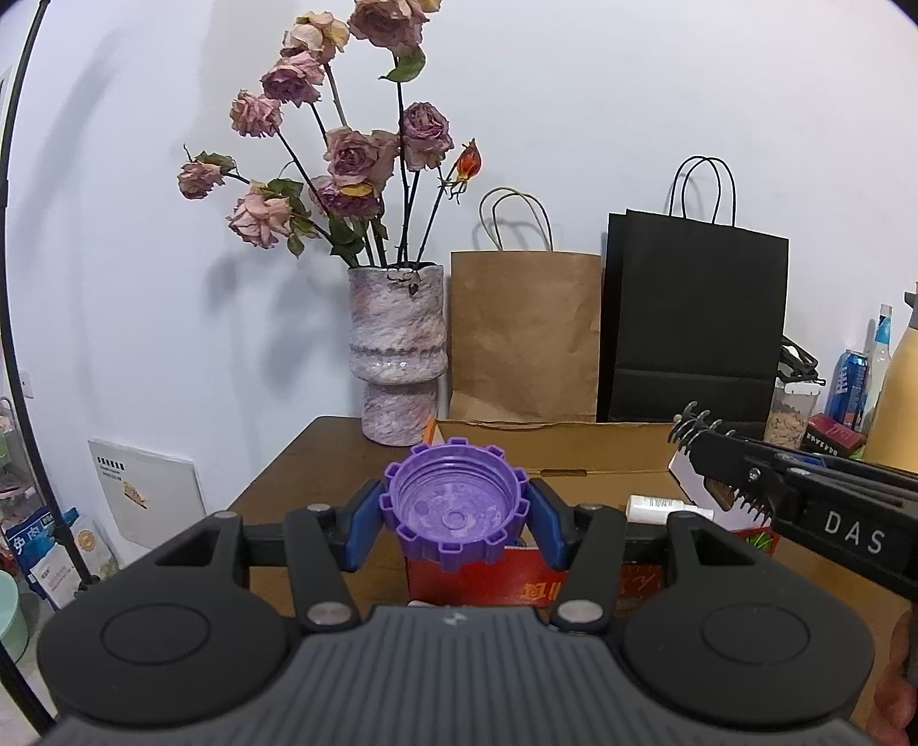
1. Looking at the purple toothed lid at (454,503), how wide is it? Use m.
0.05m
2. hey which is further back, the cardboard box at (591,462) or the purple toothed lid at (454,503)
the cardboard box
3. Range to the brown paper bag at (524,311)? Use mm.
561mm
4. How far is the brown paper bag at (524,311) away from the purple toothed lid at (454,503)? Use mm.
443mm
